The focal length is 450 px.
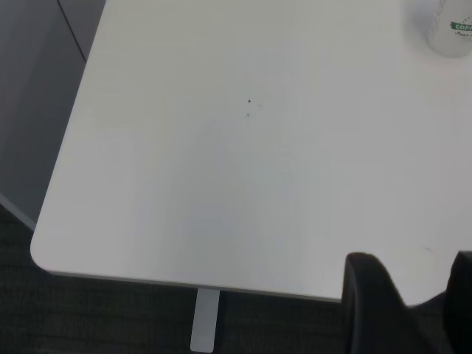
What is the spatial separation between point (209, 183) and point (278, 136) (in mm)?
103

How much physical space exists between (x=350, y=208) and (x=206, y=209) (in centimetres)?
15.9

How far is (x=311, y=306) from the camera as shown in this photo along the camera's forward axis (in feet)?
4.317

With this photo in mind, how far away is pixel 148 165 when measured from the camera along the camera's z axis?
1.742ft

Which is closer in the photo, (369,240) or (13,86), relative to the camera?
(369,240)

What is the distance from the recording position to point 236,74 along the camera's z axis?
1.918 ft

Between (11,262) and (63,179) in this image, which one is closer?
(63,179)

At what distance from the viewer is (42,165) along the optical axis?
101.9cm

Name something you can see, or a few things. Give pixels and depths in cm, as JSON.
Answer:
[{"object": "cup", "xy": [451, 29], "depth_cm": 54.6}]

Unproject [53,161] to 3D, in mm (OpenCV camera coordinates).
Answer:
(-437, -50, 1061)

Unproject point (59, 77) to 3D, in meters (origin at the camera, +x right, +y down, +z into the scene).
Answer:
(-0.416, -0.240, 1.045)

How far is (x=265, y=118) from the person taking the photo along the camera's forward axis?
55.5cm

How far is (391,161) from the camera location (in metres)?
0.526

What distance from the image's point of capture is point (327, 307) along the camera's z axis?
1313 millimetres

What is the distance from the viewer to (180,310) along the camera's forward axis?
1.321 m

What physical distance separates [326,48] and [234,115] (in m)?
0.159

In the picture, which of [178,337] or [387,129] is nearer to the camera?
[387,129]

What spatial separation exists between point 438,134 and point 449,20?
0.136 metres
